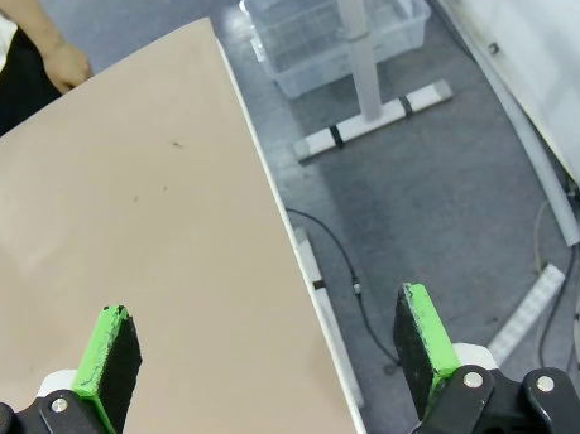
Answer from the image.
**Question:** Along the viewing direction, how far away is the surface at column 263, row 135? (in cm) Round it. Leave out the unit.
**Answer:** 140

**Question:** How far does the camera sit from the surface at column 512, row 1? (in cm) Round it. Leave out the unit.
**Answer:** 95

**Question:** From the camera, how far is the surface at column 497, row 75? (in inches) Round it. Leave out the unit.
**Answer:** 49

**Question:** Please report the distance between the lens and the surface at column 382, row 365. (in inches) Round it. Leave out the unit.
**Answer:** 45

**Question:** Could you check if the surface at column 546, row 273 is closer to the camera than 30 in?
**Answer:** Nope

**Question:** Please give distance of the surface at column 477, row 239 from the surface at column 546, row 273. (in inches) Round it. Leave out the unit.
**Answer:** 9

